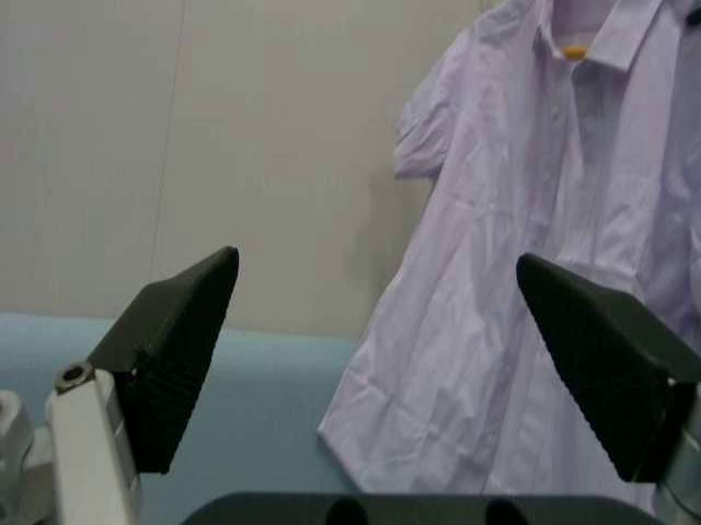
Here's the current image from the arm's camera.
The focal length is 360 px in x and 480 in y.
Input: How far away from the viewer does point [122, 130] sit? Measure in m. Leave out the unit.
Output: 0.508
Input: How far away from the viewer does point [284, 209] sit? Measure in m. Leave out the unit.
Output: 0.653
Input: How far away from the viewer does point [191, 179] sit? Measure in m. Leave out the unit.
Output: 0.563
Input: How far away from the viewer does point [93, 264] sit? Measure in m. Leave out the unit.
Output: 0.499
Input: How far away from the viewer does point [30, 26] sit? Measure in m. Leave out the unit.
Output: 0.448
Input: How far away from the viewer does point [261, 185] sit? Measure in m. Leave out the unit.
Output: 0.627
